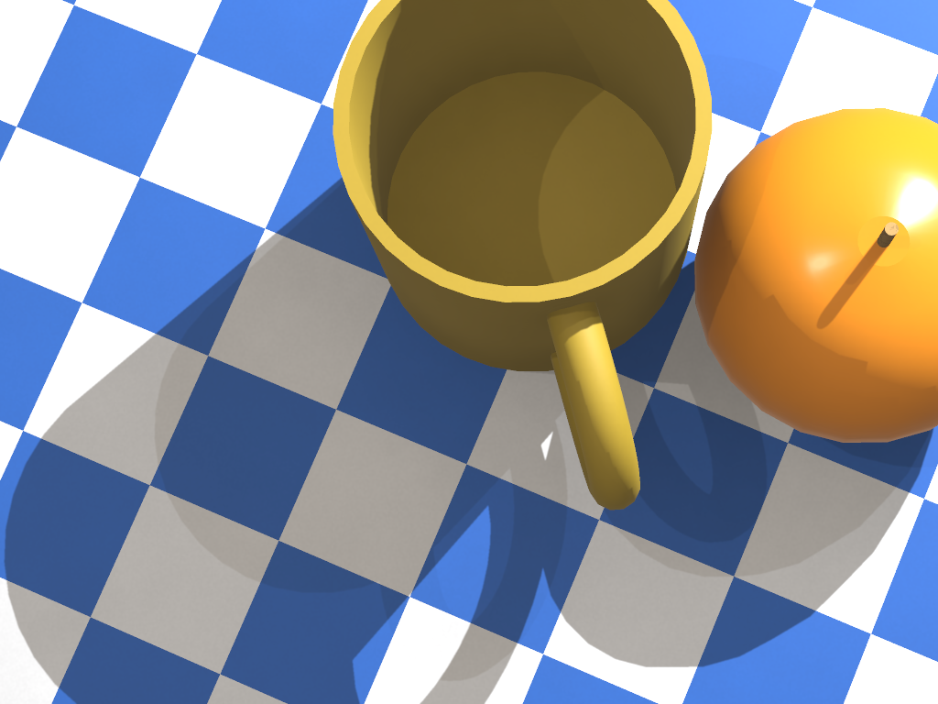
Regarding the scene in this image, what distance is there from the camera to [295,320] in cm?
45.2

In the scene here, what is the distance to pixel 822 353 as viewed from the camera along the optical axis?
388 mm

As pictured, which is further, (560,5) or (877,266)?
(560,5)

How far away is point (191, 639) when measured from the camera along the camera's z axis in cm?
44.1

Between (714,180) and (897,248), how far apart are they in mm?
76

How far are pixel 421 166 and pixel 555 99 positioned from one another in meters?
0.03

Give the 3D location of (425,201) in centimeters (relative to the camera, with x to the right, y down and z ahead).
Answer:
(-1.0, -3.3, 45.1)

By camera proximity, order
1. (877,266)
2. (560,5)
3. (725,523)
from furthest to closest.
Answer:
(725,523) > (560,5) > (877,266)

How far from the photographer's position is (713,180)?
1.483 feet

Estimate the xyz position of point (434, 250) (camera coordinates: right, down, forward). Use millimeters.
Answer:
(-8, -22, 449)

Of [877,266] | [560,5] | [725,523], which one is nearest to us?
[877,266]

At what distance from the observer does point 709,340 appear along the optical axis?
41.3 cm

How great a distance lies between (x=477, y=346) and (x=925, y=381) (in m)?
0.09

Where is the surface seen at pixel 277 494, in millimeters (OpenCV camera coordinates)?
(-42, 31, 445)

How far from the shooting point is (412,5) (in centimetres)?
38.8

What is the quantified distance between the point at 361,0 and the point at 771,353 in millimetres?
135

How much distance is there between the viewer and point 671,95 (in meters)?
0.41

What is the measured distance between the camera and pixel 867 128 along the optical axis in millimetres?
397

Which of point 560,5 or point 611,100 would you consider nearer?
point 560,5

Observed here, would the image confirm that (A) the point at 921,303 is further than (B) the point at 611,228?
No

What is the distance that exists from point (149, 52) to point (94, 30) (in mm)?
14

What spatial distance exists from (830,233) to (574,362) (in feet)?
0.18

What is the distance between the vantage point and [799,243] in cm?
38.7
